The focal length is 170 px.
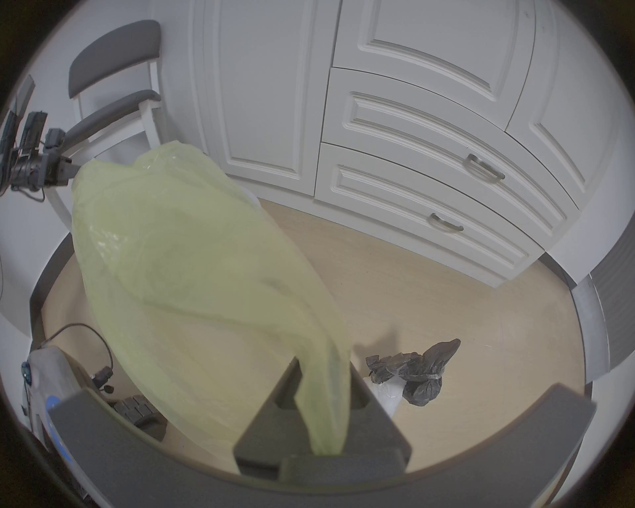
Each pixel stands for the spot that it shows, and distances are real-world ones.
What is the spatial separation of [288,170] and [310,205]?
0.457ft

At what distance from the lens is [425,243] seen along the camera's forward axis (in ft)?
1.645

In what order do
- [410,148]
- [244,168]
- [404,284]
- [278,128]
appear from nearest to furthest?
[410,148] < [278,128] < [404,284] < [244,168]

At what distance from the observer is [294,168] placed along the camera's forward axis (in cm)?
48.1

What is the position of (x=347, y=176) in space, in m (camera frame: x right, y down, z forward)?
(0.082, -0.215, 0.439)

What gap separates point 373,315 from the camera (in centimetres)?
40.5

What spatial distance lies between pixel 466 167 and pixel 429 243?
0.874 feet

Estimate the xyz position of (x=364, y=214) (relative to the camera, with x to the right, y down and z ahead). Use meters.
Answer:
(0.145, -0.124, 0.512)

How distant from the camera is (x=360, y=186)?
447 millimetres

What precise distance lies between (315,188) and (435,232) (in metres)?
0.392

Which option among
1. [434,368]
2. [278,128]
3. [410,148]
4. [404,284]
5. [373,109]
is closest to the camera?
[434,368]

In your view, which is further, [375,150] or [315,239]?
[315,239]

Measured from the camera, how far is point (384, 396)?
241 mm

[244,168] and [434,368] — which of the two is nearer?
[434,368]

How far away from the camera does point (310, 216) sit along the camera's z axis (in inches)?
23.68

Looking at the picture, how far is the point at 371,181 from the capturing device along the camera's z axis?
42.6 centimetres

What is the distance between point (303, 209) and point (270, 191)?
14.1cm

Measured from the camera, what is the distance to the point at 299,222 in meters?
0.578

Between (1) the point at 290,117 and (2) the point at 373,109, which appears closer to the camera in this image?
(2) the point at 373,109

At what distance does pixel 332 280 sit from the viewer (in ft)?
1.487

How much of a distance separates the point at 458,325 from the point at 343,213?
1.654 feet

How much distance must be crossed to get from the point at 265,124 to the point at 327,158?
0.203 meters

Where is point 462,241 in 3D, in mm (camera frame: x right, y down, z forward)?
(447, -42, 427)
